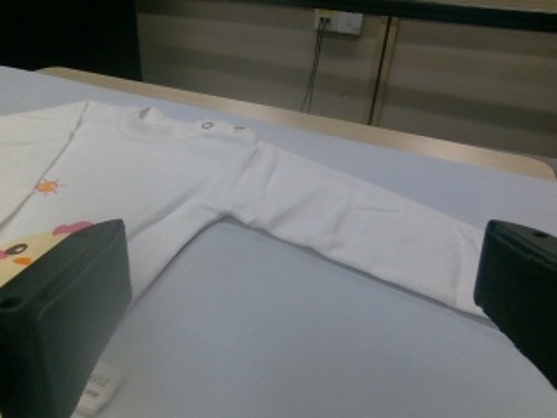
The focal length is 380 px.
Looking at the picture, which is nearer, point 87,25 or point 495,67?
point 87,25

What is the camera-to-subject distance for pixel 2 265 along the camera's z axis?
23.0 cm

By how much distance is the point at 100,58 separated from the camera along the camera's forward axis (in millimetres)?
1179

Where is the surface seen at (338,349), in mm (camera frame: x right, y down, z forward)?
(31, 73, 198)

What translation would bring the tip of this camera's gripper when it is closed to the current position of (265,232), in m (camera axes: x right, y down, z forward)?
(-0.015, 0.011, 0.161)

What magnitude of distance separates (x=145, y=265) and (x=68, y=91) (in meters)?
0.386

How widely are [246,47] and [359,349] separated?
1.513 m

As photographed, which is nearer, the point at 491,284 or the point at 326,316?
the point at 491,284

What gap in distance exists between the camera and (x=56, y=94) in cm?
48.7

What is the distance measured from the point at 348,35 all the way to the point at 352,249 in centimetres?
131.0

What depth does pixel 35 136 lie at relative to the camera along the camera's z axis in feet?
1.229

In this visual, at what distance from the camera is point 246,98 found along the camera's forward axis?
1.630m

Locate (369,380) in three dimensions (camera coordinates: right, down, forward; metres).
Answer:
(0.044, 0.083, 0.184)

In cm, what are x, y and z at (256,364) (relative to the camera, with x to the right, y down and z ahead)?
(-1.1, 7.8, 18.8)

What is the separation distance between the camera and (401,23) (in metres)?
1.310

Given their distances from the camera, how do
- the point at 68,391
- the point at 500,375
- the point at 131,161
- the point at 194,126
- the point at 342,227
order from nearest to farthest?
1. the point at 68,391
2. the point at 500,375
3. the point at 342,227
4. the point at 131,161
5. the point at 194,126

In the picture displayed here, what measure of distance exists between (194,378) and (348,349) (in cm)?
8.0

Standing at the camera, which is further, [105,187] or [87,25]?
[87,25]

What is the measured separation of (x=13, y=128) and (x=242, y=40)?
1.282m

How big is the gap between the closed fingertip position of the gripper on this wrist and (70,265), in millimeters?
62

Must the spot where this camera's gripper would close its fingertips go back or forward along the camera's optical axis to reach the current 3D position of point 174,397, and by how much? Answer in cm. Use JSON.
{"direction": "forward", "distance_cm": 5.9}

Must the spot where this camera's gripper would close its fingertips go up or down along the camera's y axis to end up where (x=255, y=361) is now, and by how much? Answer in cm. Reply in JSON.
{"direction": "down", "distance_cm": 7.0}

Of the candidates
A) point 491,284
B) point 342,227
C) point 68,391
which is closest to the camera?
point 68,391

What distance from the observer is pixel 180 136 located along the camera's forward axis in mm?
387

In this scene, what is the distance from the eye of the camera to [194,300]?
0.721ft

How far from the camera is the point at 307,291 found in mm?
229

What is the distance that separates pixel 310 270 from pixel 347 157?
17.0 centimetres
